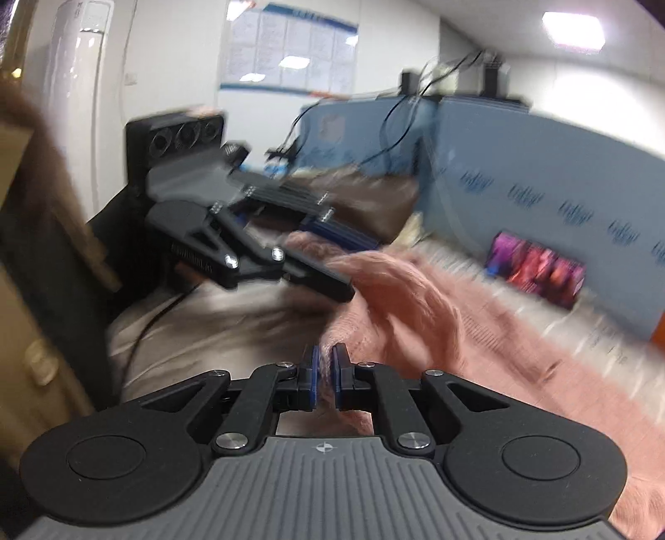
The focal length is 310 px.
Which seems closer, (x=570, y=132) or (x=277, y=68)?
(x=570, y=132)

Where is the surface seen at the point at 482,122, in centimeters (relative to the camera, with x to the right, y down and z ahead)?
(24.9, -24.5, 40.3)

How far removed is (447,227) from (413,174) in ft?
0.480

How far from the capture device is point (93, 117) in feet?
4.143

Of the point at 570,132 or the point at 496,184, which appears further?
the point at 496,184

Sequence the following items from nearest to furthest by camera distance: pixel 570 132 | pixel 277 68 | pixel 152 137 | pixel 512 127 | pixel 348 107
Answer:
pixel 152 137 < pixel 570 132 < pixel 512 127 < pixel 348 107 < pixel 277 68

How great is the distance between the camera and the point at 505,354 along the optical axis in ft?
0.745

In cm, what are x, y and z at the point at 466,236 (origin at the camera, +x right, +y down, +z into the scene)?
(23.3, -6.7, 47.4)

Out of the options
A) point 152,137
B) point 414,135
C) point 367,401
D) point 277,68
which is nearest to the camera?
point 367,401

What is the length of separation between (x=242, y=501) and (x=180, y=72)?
230.0cm

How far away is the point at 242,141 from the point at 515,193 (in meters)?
2.092

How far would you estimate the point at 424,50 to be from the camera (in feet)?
8.369

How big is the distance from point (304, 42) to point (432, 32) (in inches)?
66.16

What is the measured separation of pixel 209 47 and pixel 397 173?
6.491ft

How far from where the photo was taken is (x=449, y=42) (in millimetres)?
2660

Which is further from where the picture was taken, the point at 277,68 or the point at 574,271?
the point at 277,68

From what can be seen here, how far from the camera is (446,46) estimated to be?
2666 mm

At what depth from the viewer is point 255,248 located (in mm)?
172

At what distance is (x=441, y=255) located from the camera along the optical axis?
449mm

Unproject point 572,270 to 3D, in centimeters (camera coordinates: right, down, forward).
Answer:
(35.2, -0.8, 34.0)

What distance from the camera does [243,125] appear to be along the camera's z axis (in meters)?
2.020

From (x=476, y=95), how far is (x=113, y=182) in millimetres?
2092

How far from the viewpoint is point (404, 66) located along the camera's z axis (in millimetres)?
2521
